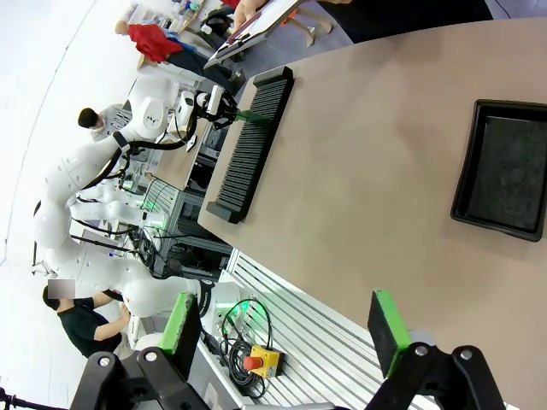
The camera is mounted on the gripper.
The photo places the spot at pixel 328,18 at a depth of 243.5 cm.
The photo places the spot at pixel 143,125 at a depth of 75.6 cm.
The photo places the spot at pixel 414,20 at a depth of 53.7 cm.
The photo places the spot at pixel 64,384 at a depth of 278.2 cm.
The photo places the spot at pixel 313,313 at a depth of 76.9 cm.
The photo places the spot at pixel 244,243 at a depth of 82.3 cm.
